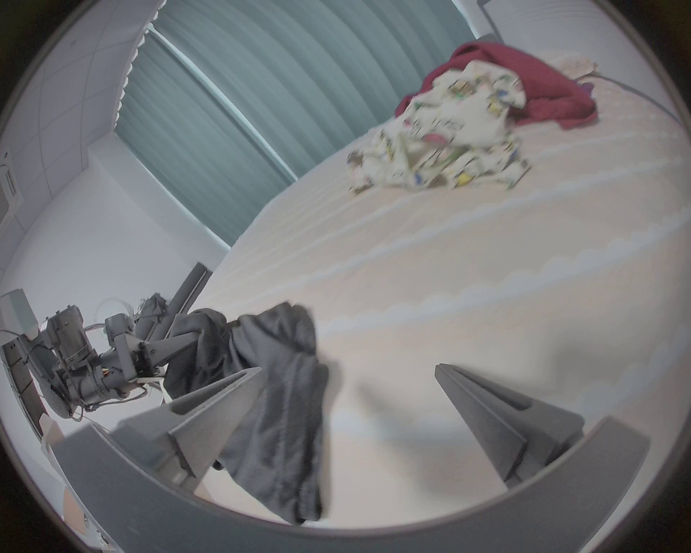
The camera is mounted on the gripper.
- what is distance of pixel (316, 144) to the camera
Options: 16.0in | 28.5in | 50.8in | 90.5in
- 50.8in
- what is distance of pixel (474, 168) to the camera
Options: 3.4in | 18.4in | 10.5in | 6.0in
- 6.0in
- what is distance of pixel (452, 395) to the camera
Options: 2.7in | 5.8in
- 2.7in
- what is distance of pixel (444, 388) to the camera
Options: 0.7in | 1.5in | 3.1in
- 3.1in
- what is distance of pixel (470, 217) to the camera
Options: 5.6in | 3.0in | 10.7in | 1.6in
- 5.6in
